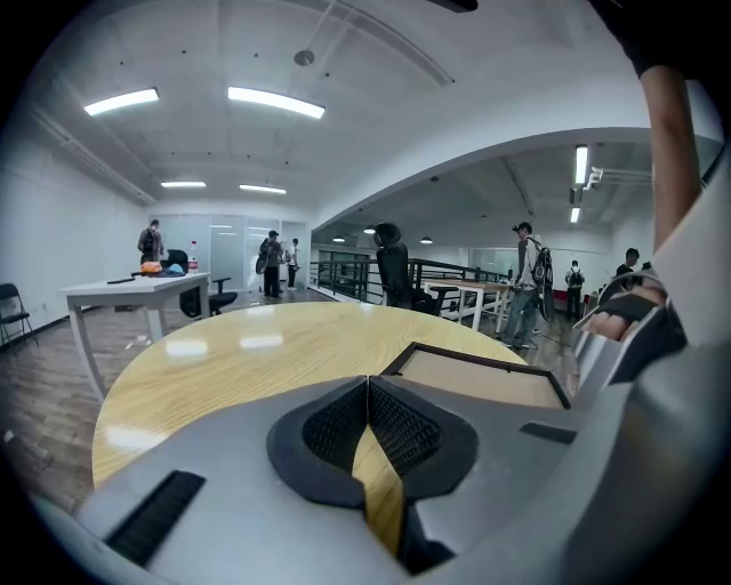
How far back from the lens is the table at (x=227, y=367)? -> Around 0.17 m
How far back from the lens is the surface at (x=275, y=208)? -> Around 4.90 m
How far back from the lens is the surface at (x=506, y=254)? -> Around 5.65 m
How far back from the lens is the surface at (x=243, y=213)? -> Around 4.39 m
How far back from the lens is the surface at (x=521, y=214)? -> Around 4.55 m
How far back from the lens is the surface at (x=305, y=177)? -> Around 4.71 m
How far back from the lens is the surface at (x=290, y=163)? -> Around 3.96 m
